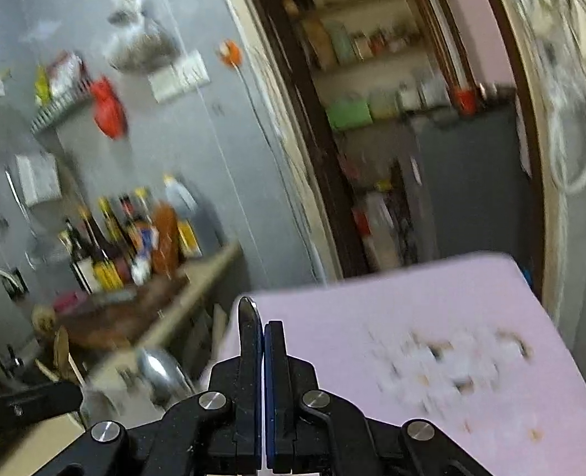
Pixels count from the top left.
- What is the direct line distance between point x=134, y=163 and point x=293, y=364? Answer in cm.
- 101.4 cm
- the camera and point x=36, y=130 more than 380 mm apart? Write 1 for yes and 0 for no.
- 1
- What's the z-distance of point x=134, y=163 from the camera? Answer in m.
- 0.947 m
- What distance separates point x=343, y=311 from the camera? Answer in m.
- 0.514 m
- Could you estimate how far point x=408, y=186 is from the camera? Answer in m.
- 1.528 m
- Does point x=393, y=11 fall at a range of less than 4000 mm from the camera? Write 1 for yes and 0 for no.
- 1
